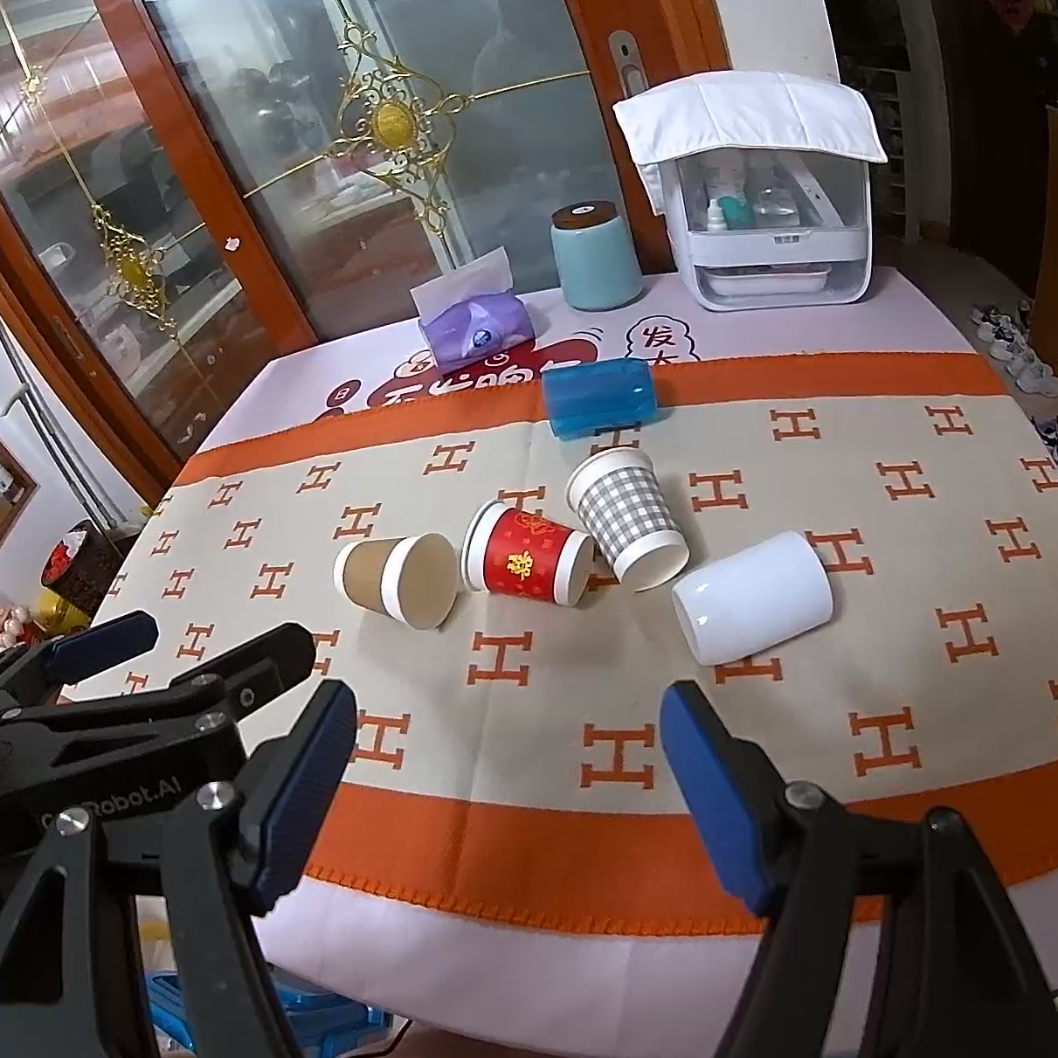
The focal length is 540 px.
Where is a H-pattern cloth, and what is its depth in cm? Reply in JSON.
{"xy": [940, 632], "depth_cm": 27.6}
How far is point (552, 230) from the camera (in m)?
0.607
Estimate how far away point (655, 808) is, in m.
0.281
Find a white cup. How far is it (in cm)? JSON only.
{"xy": [746, 601], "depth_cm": 29.4}
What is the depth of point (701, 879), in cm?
24.4
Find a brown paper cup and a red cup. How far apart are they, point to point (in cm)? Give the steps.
Brown paper cup: pixel (406, 577), depth ≈ 37.6 cm
Red cup: pixel (513, 549), depth ≈ 36.5 cm
Difference in the image plane ≈ 7.8 cm
Depth difference = 37.6 − 36.5 = 1.1 cm
Total distance = √(difference in the image plane² + depth difference²) = √(7.8² + 1.1²) = 7.9 cm
